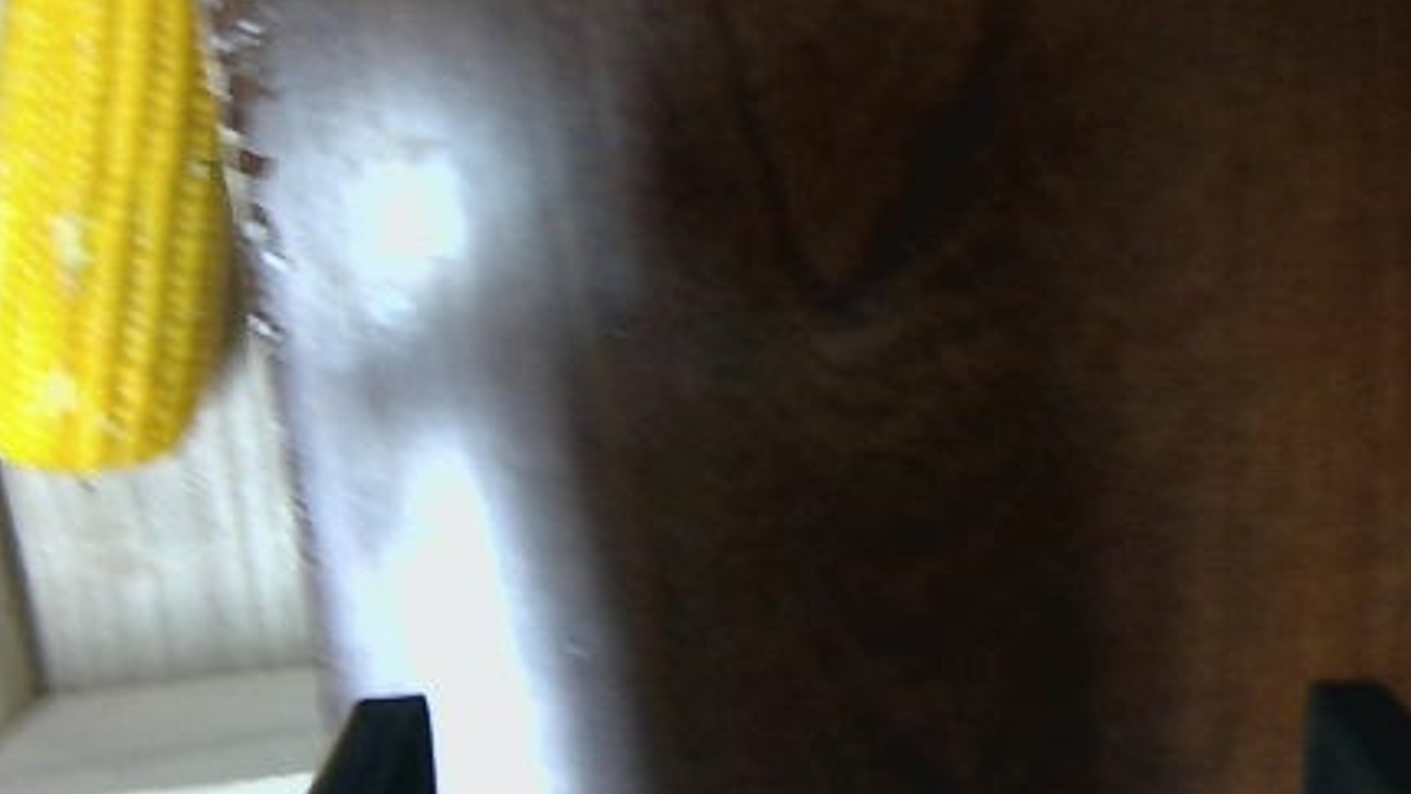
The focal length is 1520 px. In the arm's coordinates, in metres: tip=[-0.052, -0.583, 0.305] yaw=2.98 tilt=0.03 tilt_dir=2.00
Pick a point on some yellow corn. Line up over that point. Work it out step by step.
Yellow corn: pixel (103, 116)
Where the gripper would land: (806, 428)
Error right in the image ≈ -0.138 m
Error up in the image ≈ 0.055 m
Image right, in the arm's axes = (cos(yaw), sin(yaw)) = (cos(2.98), sin(2.98)) = (-0.987, 0.161)
Image up, in the arm's axes = (-sin(yaw), cos(yaw)) = (-0.161, -0.987)
Move = error right × image right + error up × image up = -0.138 × (-0.987, 0.161) + 0.055 × (-0.161, -0.987) = (0.127, -0.077) m
New position = tip + move = (-0.052, -0.583) + (0.127, -0.077) = (0.075, -0.660) m
Length of the move = √(0.127² + (-0.077)²) = 0.149 m
Lined up before the move (within 0.02 m)? 0.149 ≥ 0.02, so no
